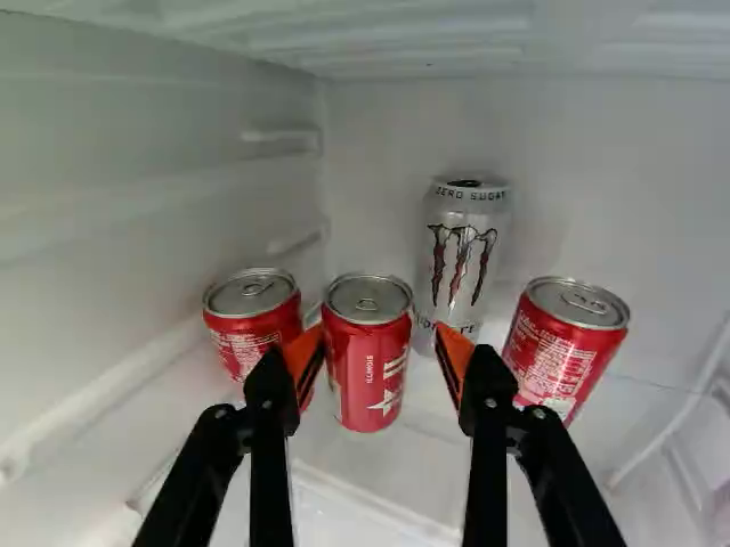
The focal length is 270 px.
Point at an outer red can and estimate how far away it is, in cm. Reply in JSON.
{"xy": [248, 329], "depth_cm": 15.2}
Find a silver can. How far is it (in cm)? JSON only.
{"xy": [462, 245], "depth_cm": 19.0}
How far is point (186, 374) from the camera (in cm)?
17.5
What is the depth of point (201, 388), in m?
0.187
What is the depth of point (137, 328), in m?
0.144
